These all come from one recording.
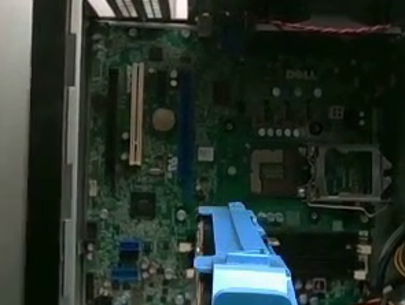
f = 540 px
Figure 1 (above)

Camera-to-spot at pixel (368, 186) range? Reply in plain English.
Its depth is about 458 mm.

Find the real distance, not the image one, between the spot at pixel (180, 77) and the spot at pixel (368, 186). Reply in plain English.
They're about 183 mm apart.

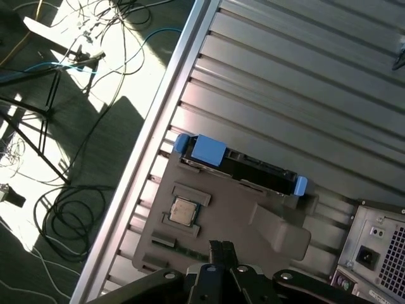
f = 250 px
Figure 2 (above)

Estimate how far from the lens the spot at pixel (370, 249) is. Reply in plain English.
Around 331 mm.

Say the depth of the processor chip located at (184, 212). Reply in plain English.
Somewhere near 353 mm.

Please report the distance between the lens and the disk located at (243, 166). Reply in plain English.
Maybe 221 mm.

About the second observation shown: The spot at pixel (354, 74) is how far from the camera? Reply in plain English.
386 mm from the camera.

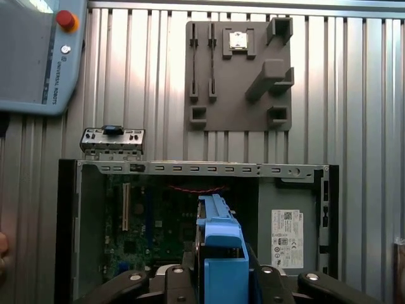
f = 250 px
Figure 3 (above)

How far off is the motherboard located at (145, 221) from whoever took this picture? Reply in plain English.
The camera is 465 mm from the motherboard located at (145, 221).

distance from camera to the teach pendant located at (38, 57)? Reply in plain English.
462 mm, roughly.

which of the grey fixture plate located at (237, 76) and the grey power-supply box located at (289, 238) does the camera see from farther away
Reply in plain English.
Probably the grey fixture plate.

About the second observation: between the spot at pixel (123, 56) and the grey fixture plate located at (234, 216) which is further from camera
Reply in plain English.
The spot at pixel (123, 56) lies farther out.

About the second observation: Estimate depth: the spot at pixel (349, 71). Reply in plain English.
386 mm from the camera.

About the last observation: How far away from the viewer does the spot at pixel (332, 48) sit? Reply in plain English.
Looks like 507 mm.

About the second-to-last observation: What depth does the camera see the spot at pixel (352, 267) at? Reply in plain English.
About 348 mm.

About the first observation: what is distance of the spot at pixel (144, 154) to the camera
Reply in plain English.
462 mm from the camera.

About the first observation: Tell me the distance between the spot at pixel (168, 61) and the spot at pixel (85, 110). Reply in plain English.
Around 81 mm, point to point.

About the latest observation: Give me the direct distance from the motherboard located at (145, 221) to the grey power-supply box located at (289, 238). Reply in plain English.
Estimated: 258 mm.

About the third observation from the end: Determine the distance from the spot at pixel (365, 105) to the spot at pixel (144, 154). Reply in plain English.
Roughly 194 mm.

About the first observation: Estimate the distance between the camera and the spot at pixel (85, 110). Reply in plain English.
Approximately 441 mm.

